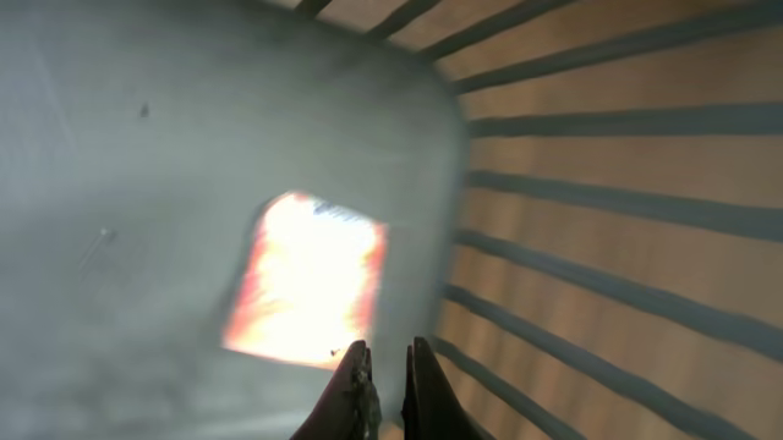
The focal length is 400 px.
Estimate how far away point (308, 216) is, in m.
0.22
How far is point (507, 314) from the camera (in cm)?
20.6
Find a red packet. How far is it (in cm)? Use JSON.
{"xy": [302, 309], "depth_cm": 22.7}
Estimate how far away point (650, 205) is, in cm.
15.1
